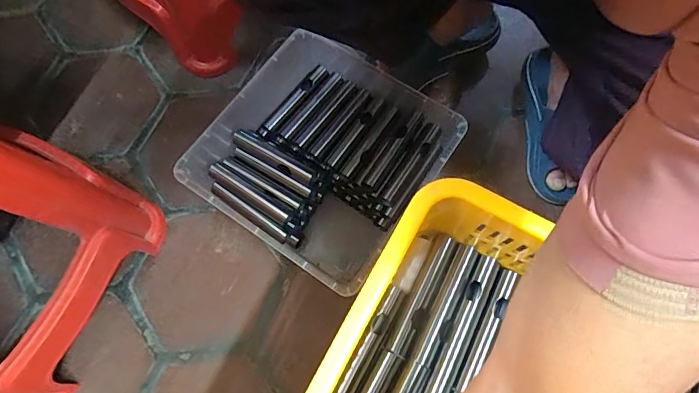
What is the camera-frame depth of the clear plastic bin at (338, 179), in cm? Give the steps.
Edges: (226, 105), (397, 223)
Actual size parallel to the image plane ≈ 31.7 cm
Apparent size = √((397 - 226)² + (223 - 105)²) = 208 px
Focal length ≈ 420 px
Distance = focal length · actual size / apparent size = 420 · 31.7 / 208 = 64.0 cm
